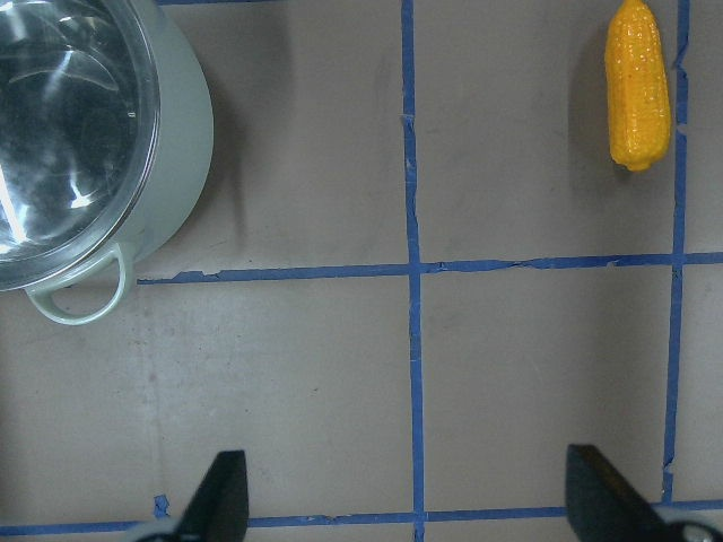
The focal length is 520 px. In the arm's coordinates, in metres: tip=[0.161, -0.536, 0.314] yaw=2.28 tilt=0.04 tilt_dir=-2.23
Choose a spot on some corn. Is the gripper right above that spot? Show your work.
Corn: pixel (638, 106)
Spot straight below the gripper: (381, 314)
Offset right in the picture ≈ 0.208 m
Offset up in the picture ≈ 0.170 m
Picture right, in the arm's axes = (cos(yaw), sin(yaw)) = (cos(2.28), sin(2.28)) = (-0.651, 0.759)
Picture up, in the arm's axes = (-sin(yaw), cos(yaw)) = (-0.759, -0.651)
Move = offset right · picture right + offset up · picture up = 0.208 · (-0.651, 0.759) + 0.170 · (-0.759, -0.651) = (-0.264, 0.047) m
Goal = tip + move = (0.161, -0.536) + (-0.264, 0.047) = (-0.103, -0.489) m
Distance to move = √((-0.264)² + 0.047²) = 0.268 m
Lined up (within 0.02 m)? 0.268 ≥ 0.02, so no
